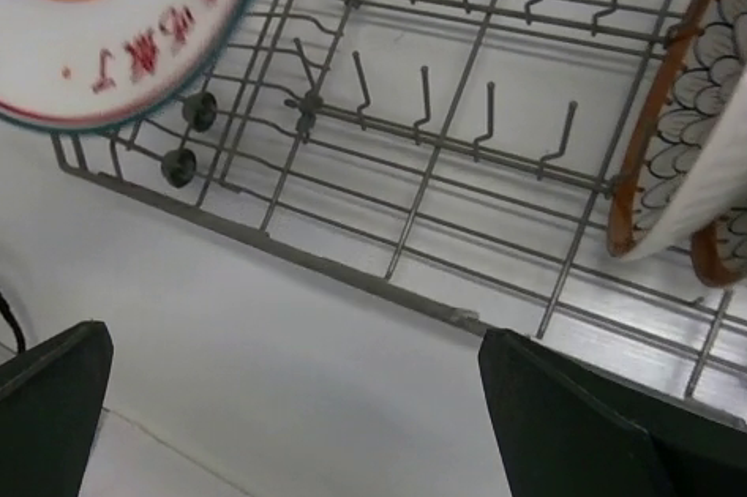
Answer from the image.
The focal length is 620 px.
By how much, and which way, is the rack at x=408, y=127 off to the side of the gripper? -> The side-to-side move that centers the gripper on the rack is 8.7 cm to the right.
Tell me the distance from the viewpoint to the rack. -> The z-distance from the camera to the rack is 47.8 cm.
